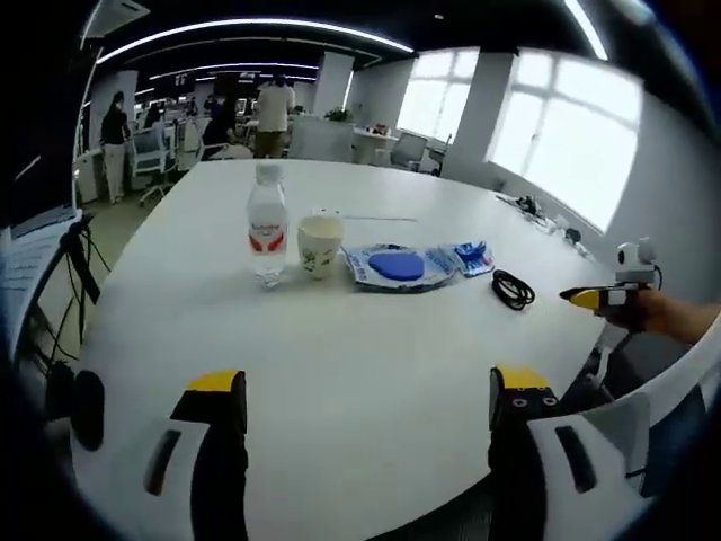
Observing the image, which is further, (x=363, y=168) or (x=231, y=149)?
(x=231, y=149)

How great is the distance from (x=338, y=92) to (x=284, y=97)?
362.6 centimetres

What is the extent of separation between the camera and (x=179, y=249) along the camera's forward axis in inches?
13.65

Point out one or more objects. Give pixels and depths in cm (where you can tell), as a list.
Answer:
- white table (338,338): 29.3 cm
- paper cup (320,246): 33.0 cm
- long white power strip (361,216): 60.1 cm
- clear water bottle (267,227)
- blue tissue packet (469,256): 51.2 cm
- coiled black cable (513,290)

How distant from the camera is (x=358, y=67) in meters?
4.697

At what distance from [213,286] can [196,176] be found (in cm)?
63.4

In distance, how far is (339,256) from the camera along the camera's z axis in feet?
1.436

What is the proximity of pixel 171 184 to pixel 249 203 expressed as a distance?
323.9cm

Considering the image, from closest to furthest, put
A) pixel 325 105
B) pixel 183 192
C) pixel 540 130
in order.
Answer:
pixel 183 192, pixel 540 130, pixel 325 105

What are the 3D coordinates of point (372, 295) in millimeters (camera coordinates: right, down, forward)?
(7, 44, 372)

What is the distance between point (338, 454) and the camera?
0.175m

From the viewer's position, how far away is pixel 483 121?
94.70 inches

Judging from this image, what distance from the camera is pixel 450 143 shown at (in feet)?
10.073

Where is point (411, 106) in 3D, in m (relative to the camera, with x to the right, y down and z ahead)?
(0.842, -3.093, 3.748)

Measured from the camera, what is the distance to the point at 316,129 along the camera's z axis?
1.495 meters

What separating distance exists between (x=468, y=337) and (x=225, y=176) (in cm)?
85.7

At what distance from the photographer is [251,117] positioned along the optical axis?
8.273 feet

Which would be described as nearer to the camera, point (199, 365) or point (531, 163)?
point (199, 365)
